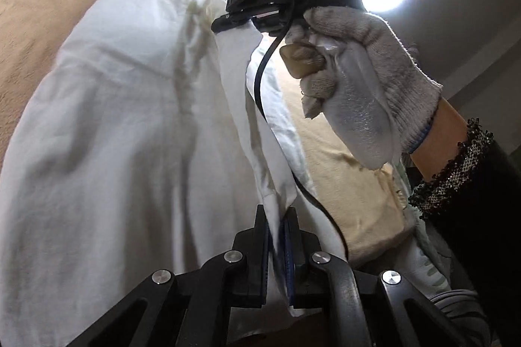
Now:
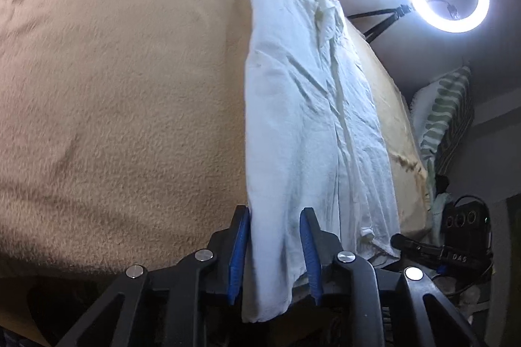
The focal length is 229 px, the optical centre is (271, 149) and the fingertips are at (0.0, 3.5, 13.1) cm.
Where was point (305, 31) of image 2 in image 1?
[160, 23]
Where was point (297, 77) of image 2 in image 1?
[111, 66]
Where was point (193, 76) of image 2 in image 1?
out of view
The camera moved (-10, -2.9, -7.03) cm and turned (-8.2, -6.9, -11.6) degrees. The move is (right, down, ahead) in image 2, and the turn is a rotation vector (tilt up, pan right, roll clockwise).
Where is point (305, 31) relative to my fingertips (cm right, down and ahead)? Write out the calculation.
Same point in image 1: (160, 23)
Lens distortion: too large to triangulate
Depth by eye ~ 23.9 cm
Right of the camera ~ 3.9 cm
Down from the camera ~ -13.7 cm
From the fingertips = (right, down, depth) - fingertips = (3.9, -13.7, 23.9) - (0.0, 3.5, 13.1) = (3.9, -17.2, 10.8) cm
Between the fingers? no
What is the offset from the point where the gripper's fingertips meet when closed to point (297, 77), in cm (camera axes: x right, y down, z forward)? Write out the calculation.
Same point in image 1: (111, 66)
Lens distortion: too large to triangulate
Depth by eye ~ 18.6 cm
Right of the camera ~ 2.2 cm
Down from the camera ~ -6.1 cm
From the fingertips = (right, down, depth) - fingertips = (2.2, -6.1, 18.6) - (0.0, 3.5, 13.1) = (2.2, -9.6, 5.5) cm
Between the fingers? no
